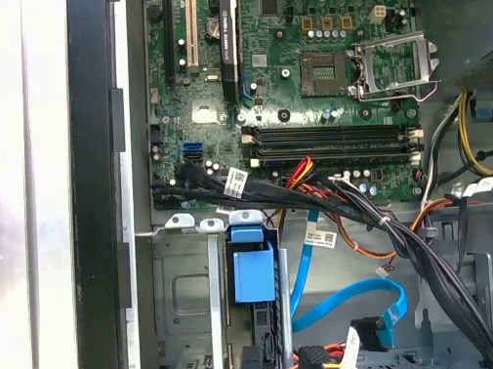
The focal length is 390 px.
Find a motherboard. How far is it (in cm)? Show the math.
Position in the image: (274, 71)
Edges: (149, 88), (413, 88)
Size in pixels = 413 - 149 = 264 px
Actual size ~ 23.4 cm
Distance = focal length * actual size / size in pixels = 390 * 23.4 / 264 = 34.6 cm
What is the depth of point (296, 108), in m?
0.352
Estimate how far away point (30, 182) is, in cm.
35.5
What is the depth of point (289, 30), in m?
0.355
